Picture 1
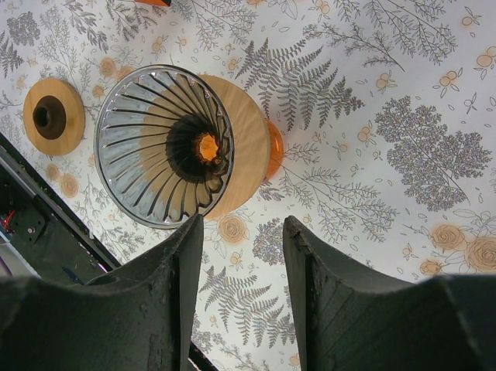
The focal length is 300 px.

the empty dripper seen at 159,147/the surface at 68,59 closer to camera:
The empty dripper seen at 159,147.
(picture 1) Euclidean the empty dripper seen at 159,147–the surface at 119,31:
11.0 in.
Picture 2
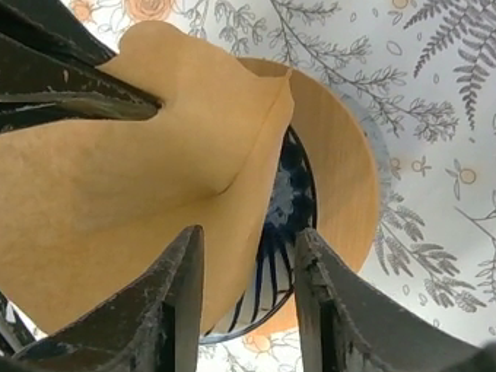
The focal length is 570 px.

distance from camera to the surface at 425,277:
12.8 in.
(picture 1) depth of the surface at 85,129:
18.5 in.
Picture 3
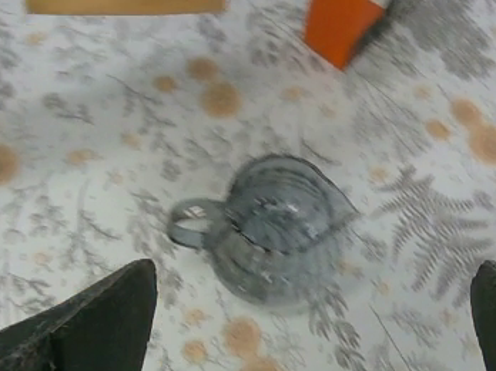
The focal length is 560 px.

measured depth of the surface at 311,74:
21.8 in.
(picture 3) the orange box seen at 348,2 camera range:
18.9 in.
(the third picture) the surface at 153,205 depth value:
19.3 in.
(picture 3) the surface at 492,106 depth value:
21.4 in.
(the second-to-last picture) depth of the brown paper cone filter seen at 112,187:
8.5 in.
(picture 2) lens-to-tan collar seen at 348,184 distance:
9.2 in.
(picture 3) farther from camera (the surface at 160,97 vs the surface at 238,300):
The surface at 160,97.
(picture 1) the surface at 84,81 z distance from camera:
18.1 in.
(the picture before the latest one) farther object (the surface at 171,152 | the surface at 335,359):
The surface at 171,152.
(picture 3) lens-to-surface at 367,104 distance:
21.3 in.
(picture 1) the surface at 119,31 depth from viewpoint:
16.9 in.
